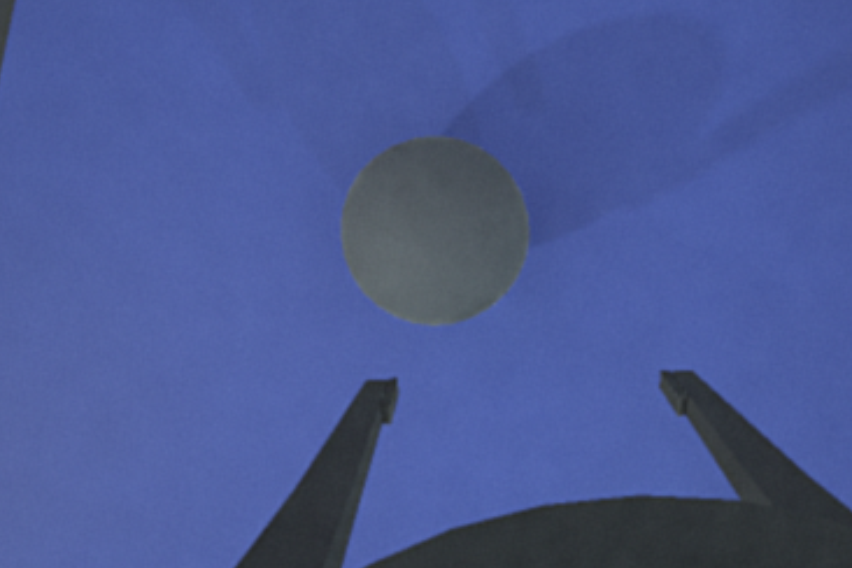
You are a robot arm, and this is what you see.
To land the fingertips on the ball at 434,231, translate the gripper 2 cm left, 4 cm up and 0 cm back.
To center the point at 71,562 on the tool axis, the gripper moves 15 cm left and 9 cm down.
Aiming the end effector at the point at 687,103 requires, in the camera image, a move up.
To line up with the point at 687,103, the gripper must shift right.
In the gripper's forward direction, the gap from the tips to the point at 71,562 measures 4 cm.
